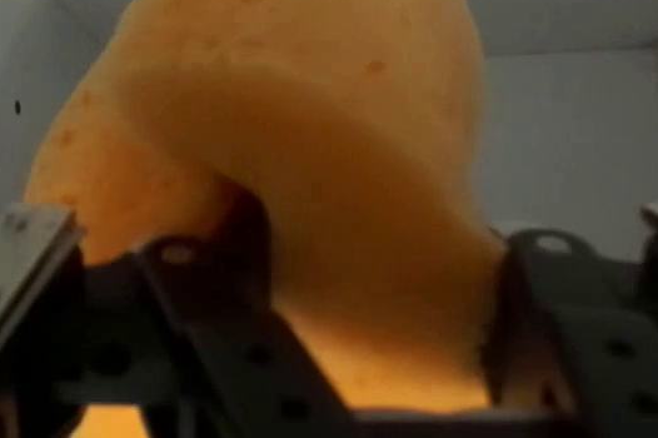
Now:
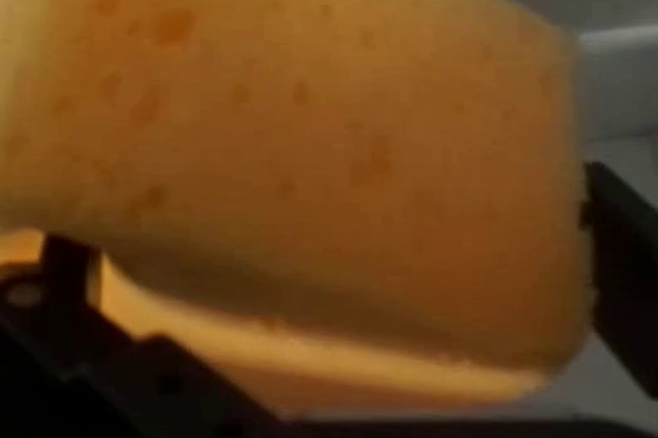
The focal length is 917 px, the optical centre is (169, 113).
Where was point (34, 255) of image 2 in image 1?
on the gripper
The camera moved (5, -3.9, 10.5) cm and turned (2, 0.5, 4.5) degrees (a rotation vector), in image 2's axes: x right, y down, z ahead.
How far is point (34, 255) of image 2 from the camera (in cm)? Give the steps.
Same point in image 1: it moves with the camera, so can't triangulate
Estimated depth: about 13.4 cm
